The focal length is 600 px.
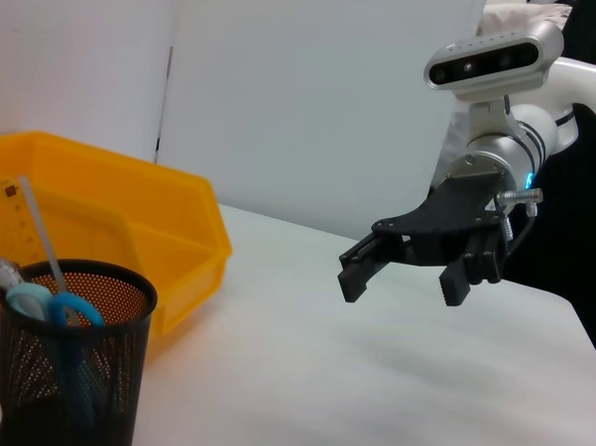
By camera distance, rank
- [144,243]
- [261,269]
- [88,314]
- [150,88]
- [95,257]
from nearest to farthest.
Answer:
[88,314] → [95,257] → [144,243] → [261,269] → [150,88]

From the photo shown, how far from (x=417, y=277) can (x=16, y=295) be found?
540 millimetres

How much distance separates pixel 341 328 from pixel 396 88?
1.268 ft

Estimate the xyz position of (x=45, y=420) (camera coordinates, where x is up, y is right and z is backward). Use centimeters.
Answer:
(-10.4, -13.3, -31.8)

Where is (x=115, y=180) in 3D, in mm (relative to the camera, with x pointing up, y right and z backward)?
(39, -170, -562)

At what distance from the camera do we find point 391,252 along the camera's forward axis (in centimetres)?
40.6

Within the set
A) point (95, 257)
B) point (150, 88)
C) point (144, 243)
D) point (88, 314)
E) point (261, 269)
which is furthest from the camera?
point (150, 88)

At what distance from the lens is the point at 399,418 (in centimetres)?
46.3

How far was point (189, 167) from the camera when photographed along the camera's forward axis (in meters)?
0.90

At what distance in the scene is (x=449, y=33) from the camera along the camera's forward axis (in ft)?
2.62

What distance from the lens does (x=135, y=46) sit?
0.74 metres

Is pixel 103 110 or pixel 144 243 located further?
pixel 103 110

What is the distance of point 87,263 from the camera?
0.37 m

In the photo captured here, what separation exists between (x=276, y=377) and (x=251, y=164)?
18.11 inches

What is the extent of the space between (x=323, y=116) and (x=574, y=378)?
0.46m

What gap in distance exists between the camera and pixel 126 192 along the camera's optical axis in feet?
1.84

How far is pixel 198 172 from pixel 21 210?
0.58m

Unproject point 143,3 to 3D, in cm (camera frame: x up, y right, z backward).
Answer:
(26.4, -18.6, -72.9)

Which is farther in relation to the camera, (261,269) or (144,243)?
(261,269)

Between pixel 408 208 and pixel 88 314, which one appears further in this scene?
pixel 408 208

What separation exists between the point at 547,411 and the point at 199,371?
0.29 metres

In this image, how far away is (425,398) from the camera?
49.9 centimetres

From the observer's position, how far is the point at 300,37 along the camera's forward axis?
81.9cm
